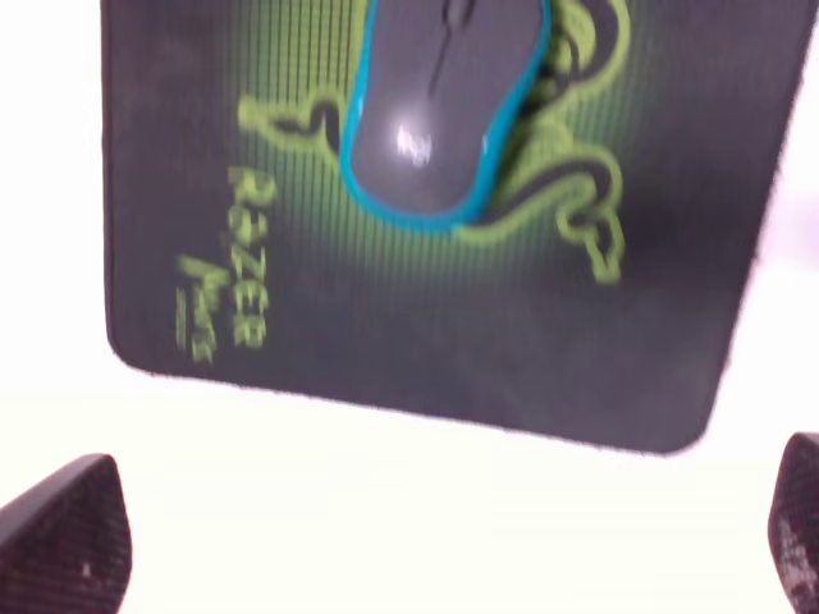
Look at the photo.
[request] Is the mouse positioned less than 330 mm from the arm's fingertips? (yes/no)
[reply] Yes.
